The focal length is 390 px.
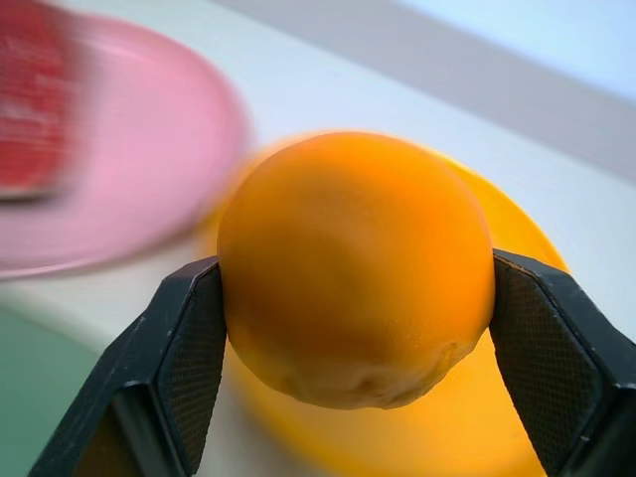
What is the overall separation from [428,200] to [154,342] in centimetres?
5.8

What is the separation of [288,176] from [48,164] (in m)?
0.164

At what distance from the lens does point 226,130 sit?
236mm

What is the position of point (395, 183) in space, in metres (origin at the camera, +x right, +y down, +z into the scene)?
(0.017, -0.011, 0.080)

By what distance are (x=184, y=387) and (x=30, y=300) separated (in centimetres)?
13.0

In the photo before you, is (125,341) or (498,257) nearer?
(125,341)

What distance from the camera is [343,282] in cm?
7.3

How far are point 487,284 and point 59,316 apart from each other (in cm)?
15.9

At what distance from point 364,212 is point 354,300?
1.7cm

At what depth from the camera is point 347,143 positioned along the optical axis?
87mm

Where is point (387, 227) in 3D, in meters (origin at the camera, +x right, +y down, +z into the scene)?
(0.014, -0.002, 0.076)

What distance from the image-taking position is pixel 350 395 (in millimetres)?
82

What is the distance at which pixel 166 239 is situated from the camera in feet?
0.612

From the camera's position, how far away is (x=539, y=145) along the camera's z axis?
0.359m

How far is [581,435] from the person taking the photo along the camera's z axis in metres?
0.061

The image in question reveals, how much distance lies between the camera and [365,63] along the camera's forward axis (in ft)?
1.213

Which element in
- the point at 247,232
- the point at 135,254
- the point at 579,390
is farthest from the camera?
the point at 135,254

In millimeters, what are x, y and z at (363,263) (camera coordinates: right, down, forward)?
(9, 5, 74)

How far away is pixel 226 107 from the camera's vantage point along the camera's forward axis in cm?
24.7

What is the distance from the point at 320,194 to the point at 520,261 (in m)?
0.044

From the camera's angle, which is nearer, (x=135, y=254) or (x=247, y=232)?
(x=247, y=232)

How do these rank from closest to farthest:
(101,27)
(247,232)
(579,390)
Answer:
1. (579,390)
2. (247,232)
3. (101,27)

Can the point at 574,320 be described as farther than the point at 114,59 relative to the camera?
No
